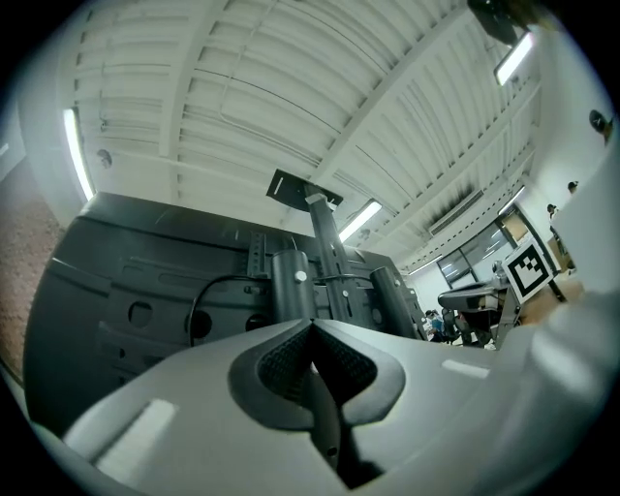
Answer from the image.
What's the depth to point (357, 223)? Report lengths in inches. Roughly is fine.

That's 66 in.

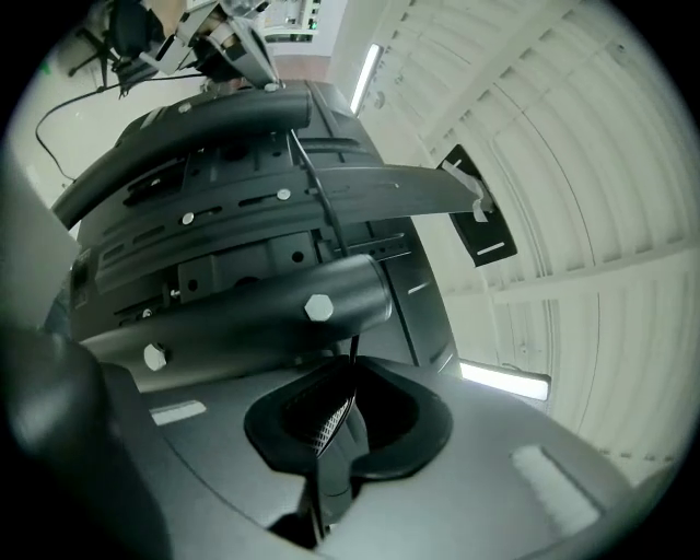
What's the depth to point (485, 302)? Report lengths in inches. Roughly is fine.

That's 46 in.

